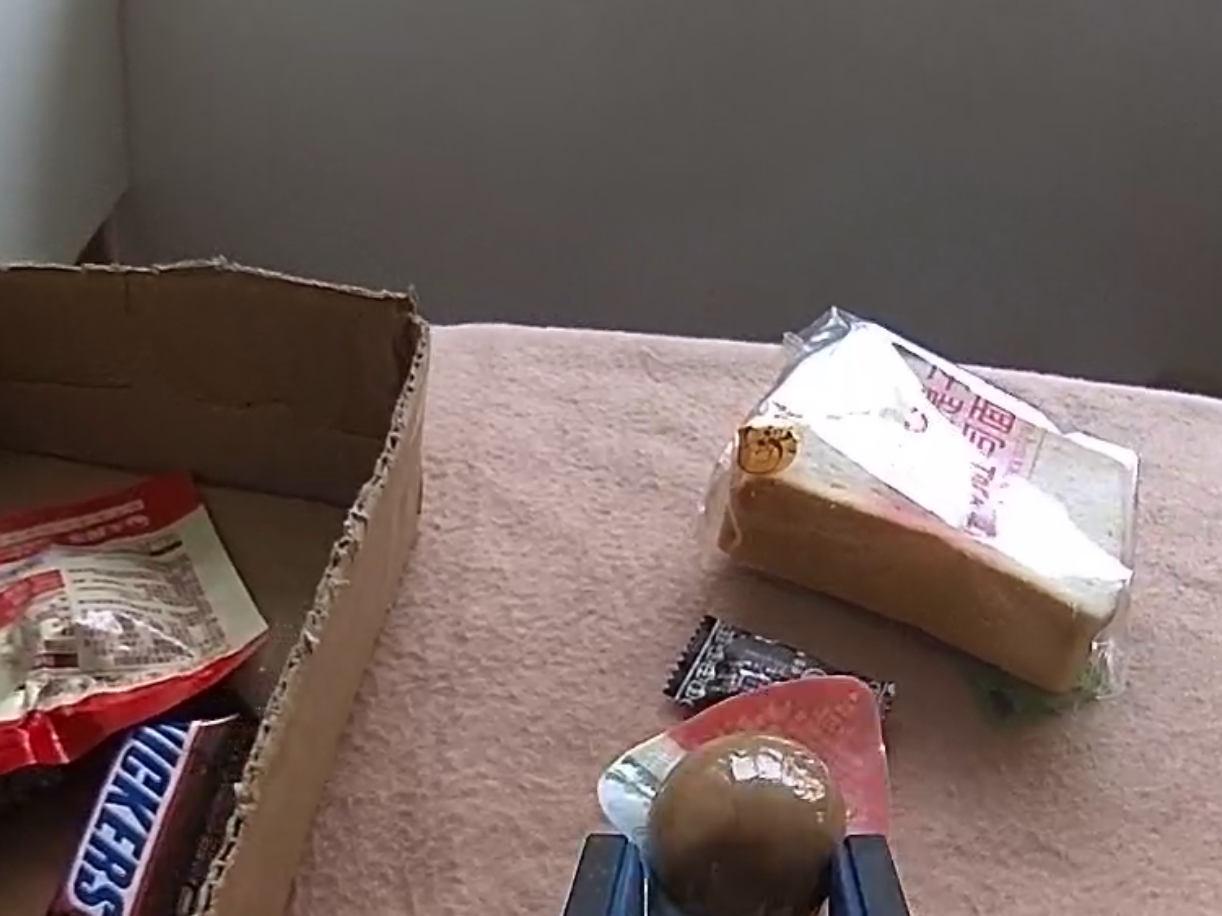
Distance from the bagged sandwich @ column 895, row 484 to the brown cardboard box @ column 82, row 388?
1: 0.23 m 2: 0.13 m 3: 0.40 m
1
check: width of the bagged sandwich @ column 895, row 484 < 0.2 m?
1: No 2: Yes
2
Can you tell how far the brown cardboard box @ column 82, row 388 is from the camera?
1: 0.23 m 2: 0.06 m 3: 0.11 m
1
